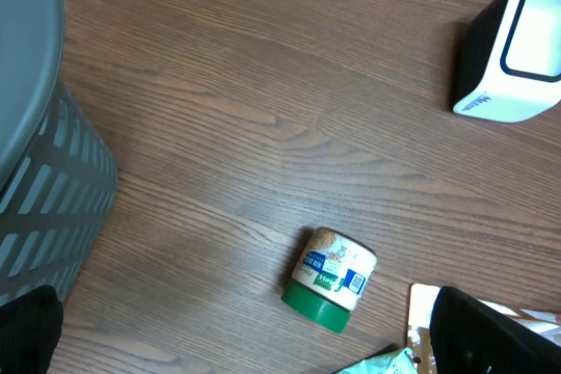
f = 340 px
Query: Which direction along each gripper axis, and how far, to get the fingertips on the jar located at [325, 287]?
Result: 8.7 cm right; 14.4 cm down; 16.5 cm forward
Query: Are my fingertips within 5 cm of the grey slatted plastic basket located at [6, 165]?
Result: Nope
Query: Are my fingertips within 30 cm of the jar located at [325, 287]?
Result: Yep
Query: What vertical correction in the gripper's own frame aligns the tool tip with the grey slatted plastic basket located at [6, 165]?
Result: 3.5 cm up
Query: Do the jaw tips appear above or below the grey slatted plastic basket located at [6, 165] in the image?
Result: Below
